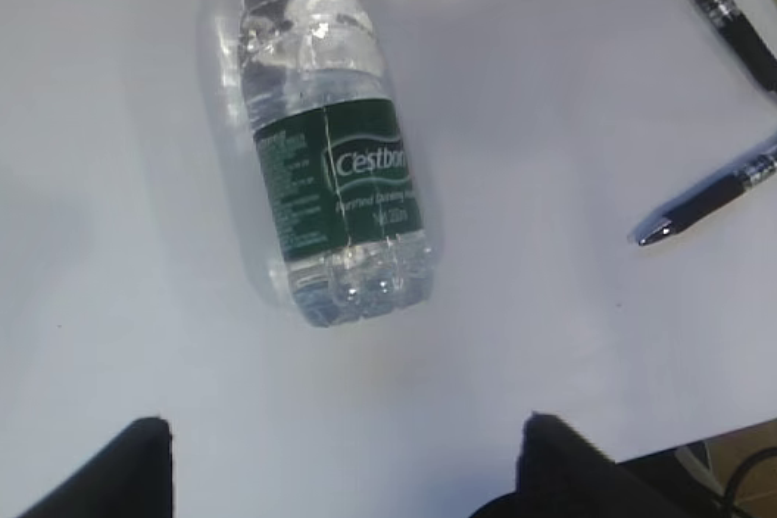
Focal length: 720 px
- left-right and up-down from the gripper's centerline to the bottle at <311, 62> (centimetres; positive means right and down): -1.2, -5.0
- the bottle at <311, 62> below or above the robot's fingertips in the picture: above
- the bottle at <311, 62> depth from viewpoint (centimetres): 27.4
